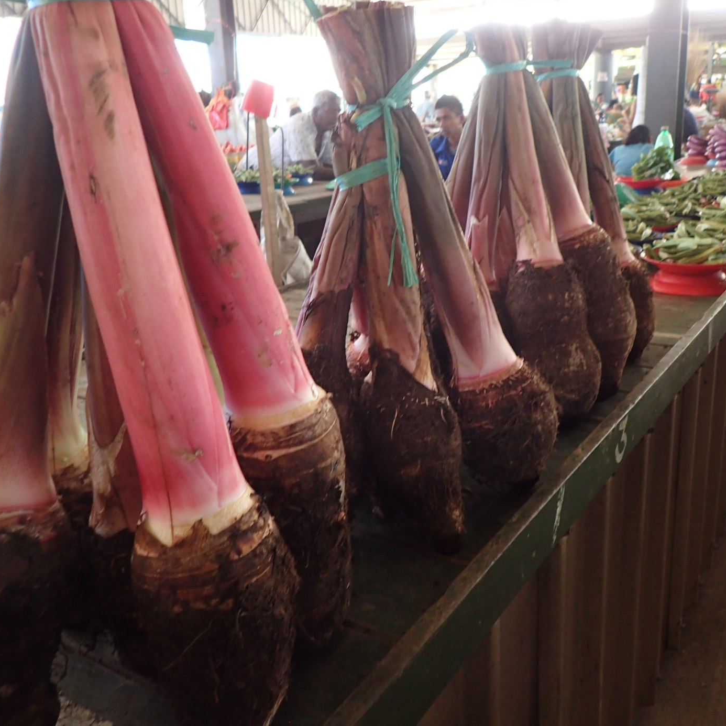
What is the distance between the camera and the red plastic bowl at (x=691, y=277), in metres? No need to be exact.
1.85 metres
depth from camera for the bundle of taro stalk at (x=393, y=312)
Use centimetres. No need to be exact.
84 centimetres
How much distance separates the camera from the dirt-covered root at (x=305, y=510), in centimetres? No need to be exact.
69 centimetres
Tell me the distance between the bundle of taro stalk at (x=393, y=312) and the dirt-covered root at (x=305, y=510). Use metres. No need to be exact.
0.22 metres
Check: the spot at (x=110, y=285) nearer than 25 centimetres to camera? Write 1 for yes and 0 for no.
0
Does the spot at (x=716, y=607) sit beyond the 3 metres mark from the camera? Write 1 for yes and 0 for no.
0
